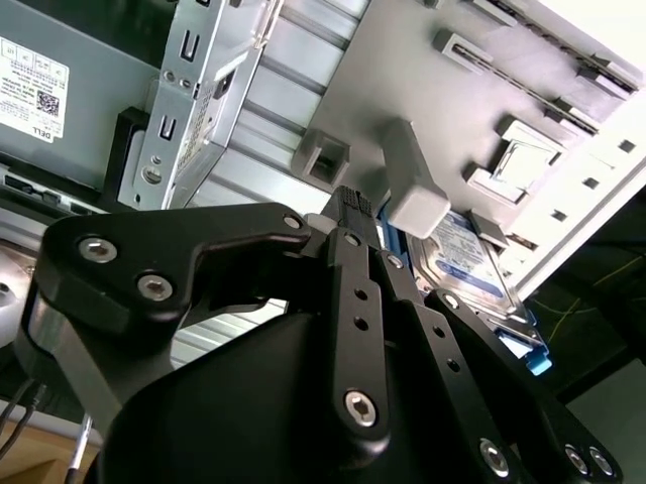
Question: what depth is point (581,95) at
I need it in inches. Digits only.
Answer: 12.5

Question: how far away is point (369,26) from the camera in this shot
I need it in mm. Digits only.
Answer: 302

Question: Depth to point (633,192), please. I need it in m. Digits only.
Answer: 0.367

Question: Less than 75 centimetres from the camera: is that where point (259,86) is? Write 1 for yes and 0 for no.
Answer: 1

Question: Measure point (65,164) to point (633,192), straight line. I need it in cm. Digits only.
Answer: 45.4

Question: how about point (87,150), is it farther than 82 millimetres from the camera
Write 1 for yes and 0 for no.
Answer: 1

